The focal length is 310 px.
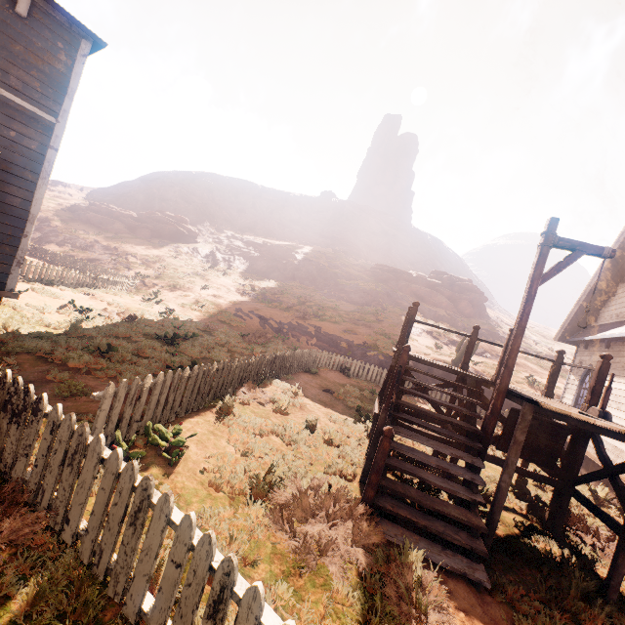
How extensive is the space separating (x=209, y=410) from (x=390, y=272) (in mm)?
43303

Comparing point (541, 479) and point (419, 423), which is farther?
point (541, 479)

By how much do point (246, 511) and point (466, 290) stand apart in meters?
49.0

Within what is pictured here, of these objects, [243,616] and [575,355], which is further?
[575,355]

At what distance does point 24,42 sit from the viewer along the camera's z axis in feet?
20.9

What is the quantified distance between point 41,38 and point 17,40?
0.46 metres

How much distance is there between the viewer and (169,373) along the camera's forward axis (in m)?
5.25

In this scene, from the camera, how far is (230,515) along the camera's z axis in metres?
3.91

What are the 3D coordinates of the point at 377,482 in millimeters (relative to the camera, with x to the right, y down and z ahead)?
(892, 2341, 4293)

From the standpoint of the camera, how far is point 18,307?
1066cm

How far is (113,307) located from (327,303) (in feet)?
69.7

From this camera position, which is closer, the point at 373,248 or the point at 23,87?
the point at 23,87

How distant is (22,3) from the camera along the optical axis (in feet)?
20.2

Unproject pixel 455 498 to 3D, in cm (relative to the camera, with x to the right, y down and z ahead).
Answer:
(280, 364, 612)

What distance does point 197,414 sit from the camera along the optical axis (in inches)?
251

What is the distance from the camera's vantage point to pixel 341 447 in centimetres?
659

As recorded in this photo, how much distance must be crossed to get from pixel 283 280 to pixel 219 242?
47.2 feet

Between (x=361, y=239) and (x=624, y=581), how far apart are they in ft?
214

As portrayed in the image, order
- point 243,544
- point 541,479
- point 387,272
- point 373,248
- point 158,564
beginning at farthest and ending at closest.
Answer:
point 373,248 > point 387,272 > point 541,479 > point 243,544 > point 158,564

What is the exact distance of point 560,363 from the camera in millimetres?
7262

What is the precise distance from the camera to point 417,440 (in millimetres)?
5160

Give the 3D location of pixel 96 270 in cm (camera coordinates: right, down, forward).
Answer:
(-1915, -368, 2767)

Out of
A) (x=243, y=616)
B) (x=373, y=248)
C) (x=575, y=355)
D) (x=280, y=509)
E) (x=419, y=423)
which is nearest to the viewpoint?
(x=243, y=616)
